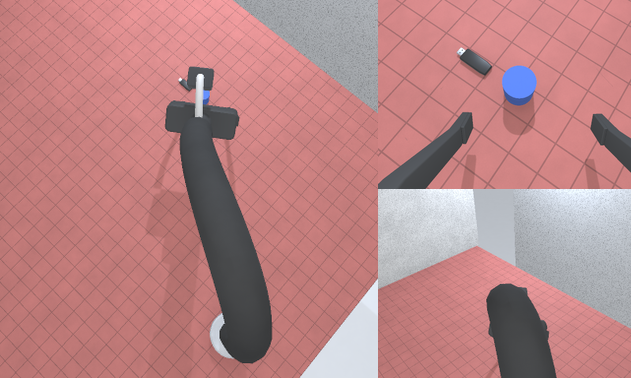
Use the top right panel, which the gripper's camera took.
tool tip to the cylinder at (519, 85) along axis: 0.7 inches
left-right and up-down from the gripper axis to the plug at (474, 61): 2.2 inches to the left, then 1.4 inches up
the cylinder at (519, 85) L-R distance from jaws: 0.4 inches to the left
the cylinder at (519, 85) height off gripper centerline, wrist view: 0.9 inches up
